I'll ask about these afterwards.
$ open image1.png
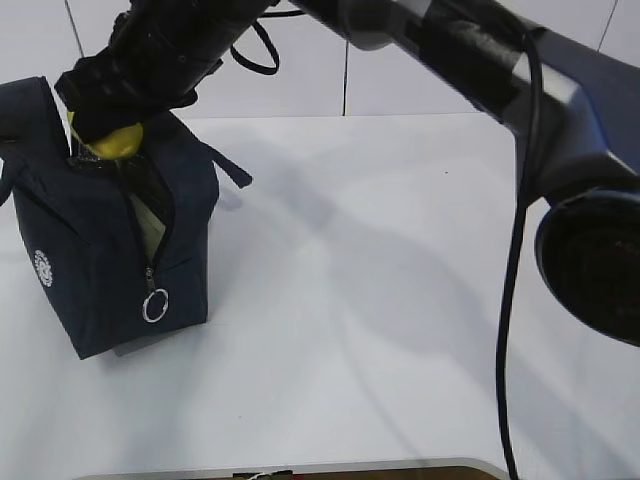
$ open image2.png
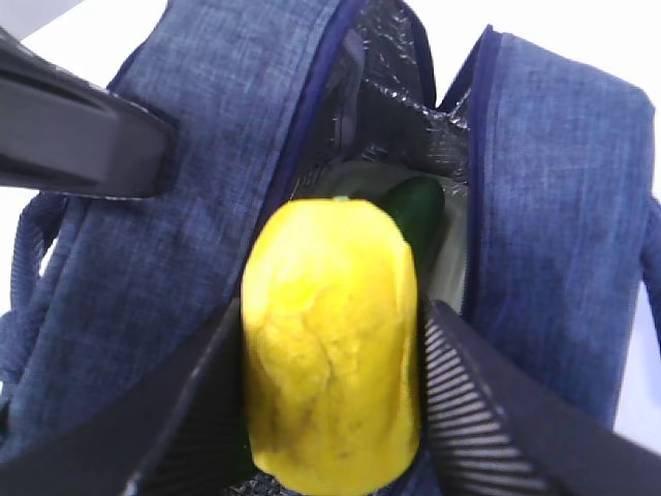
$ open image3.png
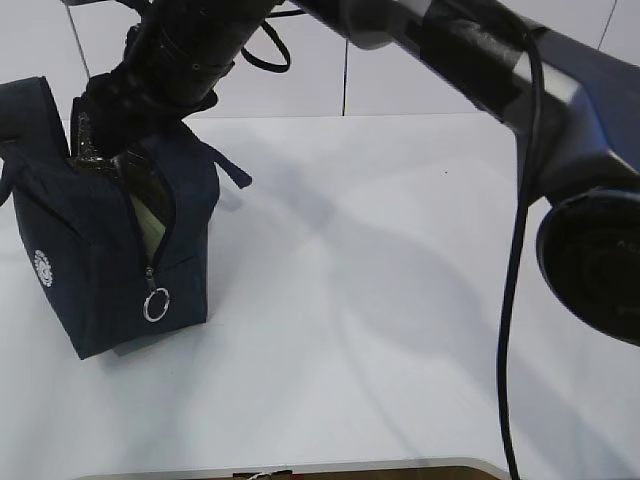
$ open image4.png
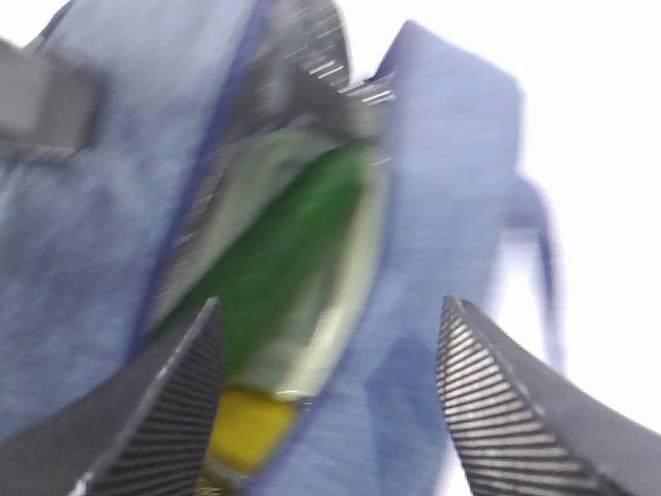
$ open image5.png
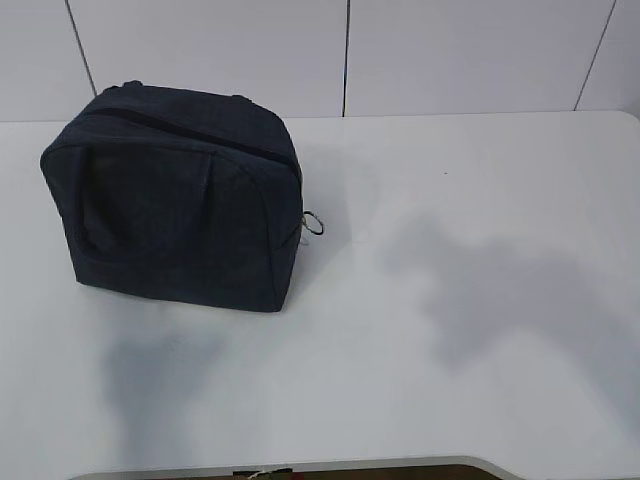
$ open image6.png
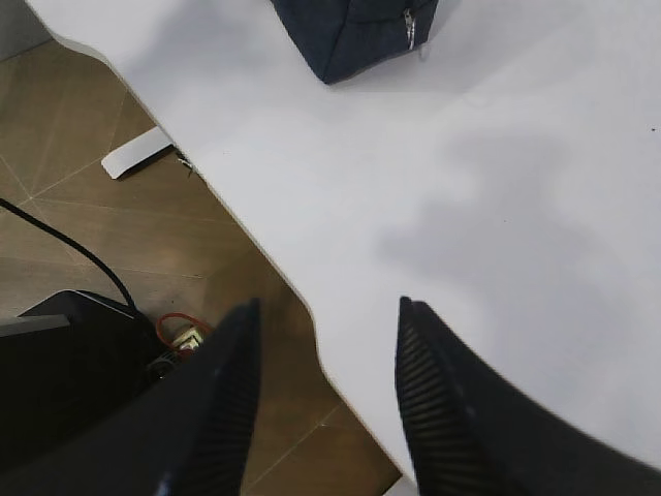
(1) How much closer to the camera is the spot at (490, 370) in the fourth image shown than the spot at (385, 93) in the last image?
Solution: 42.3 cm
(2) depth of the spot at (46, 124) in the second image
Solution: about 11.6 cm
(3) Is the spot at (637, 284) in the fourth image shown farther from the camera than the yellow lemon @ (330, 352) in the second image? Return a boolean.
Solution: true
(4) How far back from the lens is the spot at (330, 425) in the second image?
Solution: about 10.1 cm
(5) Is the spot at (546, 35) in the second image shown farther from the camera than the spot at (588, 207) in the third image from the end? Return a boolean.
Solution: true
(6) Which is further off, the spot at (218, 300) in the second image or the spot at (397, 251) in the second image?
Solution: the spot at (218, 300) in the second image
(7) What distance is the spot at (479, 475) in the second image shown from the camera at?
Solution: about 7.8 cm
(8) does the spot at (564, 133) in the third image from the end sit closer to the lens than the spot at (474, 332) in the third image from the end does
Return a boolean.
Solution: false
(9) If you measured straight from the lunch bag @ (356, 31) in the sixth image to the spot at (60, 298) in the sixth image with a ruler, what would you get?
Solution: about 87.6 cm
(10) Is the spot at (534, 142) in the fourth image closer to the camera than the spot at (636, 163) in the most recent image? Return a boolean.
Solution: true
